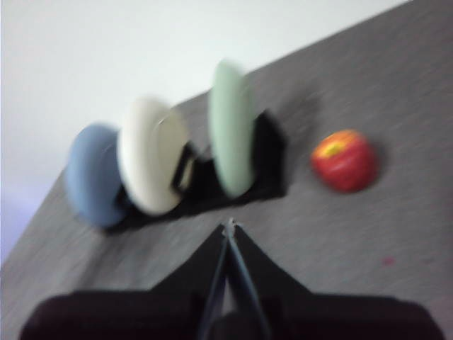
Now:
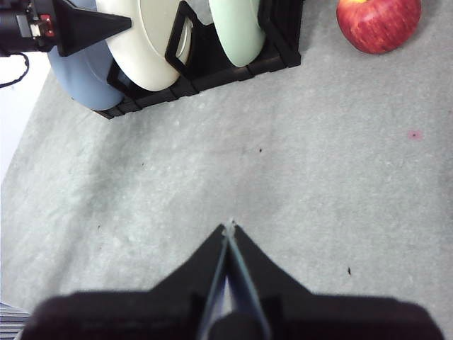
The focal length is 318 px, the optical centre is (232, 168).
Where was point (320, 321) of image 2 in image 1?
on the gripper
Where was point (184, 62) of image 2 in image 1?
[186, 189]
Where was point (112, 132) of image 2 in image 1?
[109, 248]
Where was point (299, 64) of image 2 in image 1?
[285, 195]
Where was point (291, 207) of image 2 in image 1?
hidden
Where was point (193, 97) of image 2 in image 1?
[192, 218]
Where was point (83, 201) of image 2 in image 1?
hidden
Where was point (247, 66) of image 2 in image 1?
[240, 197]
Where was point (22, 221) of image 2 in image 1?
out of view
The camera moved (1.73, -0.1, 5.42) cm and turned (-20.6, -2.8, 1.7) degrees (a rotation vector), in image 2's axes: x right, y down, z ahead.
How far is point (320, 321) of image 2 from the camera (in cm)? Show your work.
Same point in image 1: it moves with the camera, so can't triangulate
Depth ≈ 5.3 cm
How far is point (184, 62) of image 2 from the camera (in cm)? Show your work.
Same point in image 1: (186, 189)
Lens distortion: small
With the camera's turn undone = (186, 189) rotated by (20.6, 2.8, -1.7) degrees = (199, 73)
Disparity in x = 199 - 184 = 15 px
Pixels from centre = 199 - 232 = -33 px
Depth = (focal length × move right - pixels from centre × move ahead) / disparity = (318 × 1.73 - (-33) × 5.42) / 15 = (550.14 - (-178.86)) / 15 = 729 / 15 = 48.6 cm
